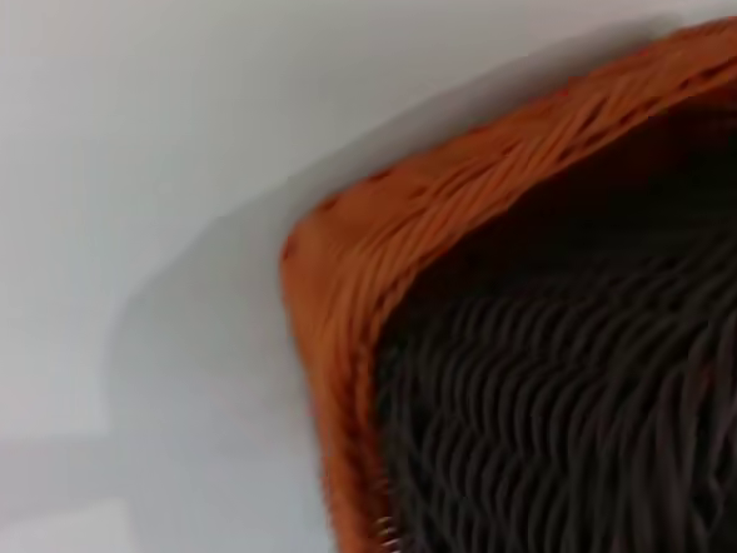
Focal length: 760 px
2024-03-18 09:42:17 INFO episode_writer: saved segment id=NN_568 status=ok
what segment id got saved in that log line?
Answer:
NN_568
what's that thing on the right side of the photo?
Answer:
it looks like a woven basket with an orange rim and a dark inside.
how far past the surface at (386, 299) is the surface at (369, 524), depth-wise
[inches] Just the number.
Answer:
1.7
Give me the range from the camera to the surface at (546, 45). [inches] Just the number.
Answer:
12.8
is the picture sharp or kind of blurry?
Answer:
kind of blurry
Find the depth of the orange basket at (344, 278). [inches] Just the number.
Answer:
9.0
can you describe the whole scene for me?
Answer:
a woven basket with an orange rim and a dark ribbed interior fills the right side, cut off by the edge of the frame. it's against a plain pale surface, with soft grey shadows to its left and above it.
